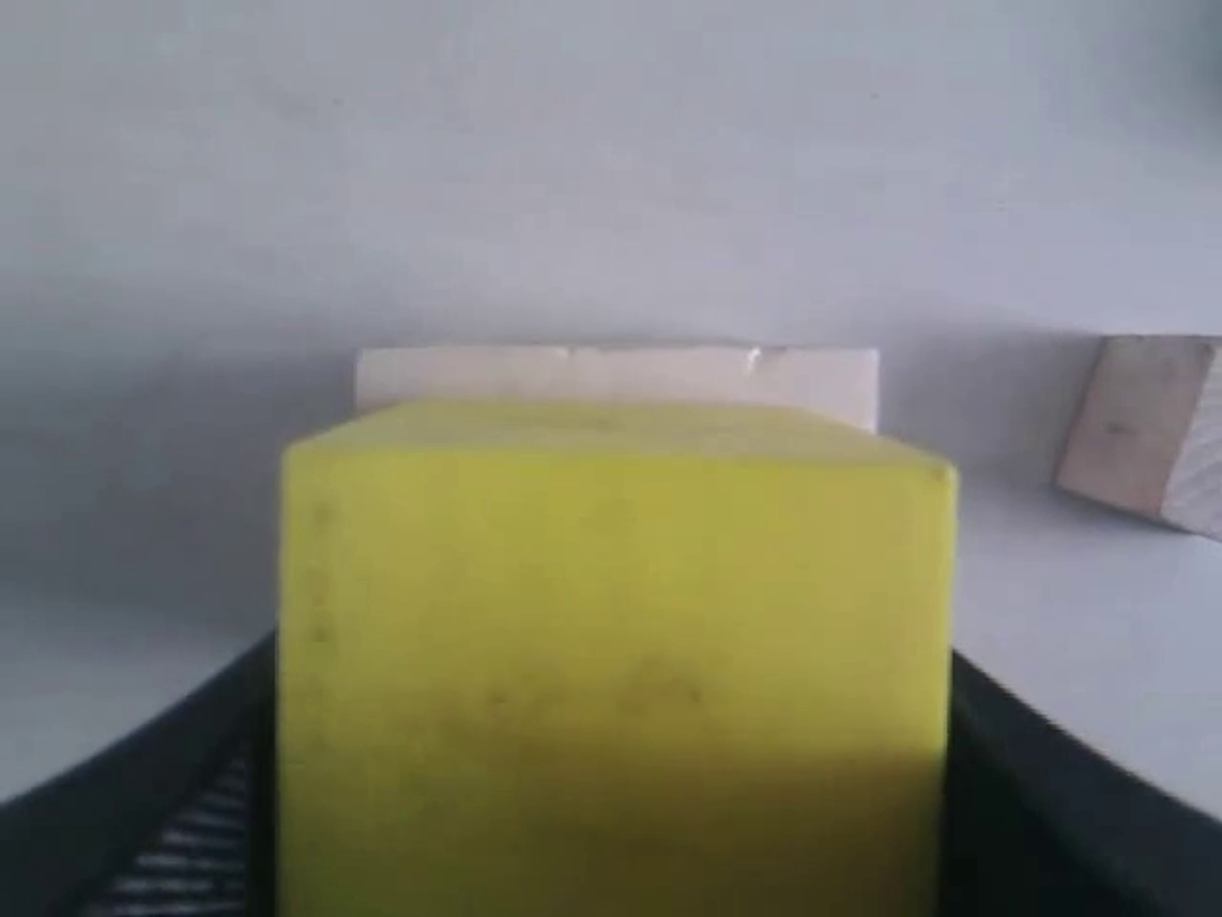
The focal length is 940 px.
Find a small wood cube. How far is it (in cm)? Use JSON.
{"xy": [1142, 453], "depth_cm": 19.6}
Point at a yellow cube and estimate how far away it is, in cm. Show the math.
Pixel: (617, 658)
Opposite edges: (281, 660), (948, 660)
Span in pixels = 948 - 281 = 667 px
Physical span: about 5.8 cm
Depth = focal length * physical span / span in pixels = 940 * 5.8 / 667 = 8.2 cm
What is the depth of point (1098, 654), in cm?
22.8
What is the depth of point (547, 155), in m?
0.214
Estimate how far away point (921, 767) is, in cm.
8.2
